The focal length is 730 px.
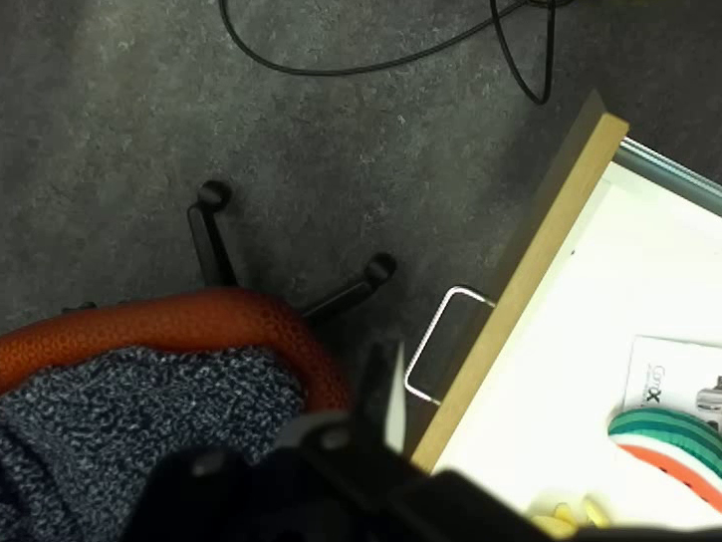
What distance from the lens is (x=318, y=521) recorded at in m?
0.116

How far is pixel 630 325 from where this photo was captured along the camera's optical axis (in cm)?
58.1

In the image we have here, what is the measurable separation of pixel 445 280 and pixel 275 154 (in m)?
0.399

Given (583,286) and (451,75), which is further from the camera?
(451,75)

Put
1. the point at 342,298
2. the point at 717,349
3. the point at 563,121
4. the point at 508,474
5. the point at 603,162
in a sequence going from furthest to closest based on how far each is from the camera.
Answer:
the point at 342,298, the point at 563,121, the point at 508,474, the point at 717,349, the point at 603,162

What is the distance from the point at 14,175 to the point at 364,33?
31.65 inches

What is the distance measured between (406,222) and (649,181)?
92.4 cm

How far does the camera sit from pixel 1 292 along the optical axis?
1712 millimetres

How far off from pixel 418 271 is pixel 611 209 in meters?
0.859

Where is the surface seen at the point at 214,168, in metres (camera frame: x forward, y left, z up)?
(1.456, 0.277, 0.197)

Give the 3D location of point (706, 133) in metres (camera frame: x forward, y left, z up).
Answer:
(1.167, -0.579, 0.233)

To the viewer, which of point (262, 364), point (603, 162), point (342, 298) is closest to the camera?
point (603, 162)

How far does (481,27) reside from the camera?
121.9 cm

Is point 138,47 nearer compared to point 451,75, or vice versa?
point 451,75

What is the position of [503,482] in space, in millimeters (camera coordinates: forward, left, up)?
(662, -131, -195)

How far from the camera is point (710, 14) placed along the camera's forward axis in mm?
1107

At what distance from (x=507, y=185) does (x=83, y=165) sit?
0.849 metres

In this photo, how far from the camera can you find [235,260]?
4.952ft

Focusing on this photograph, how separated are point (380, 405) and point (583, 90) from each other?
1.181 meters

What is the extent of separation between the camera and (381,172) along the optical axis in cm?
135.6

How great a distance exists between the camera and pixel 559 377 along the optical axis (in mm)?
609

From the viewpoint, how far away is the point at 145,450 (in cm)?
96.7

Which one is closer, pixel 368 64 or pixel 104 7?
pixel 368 64
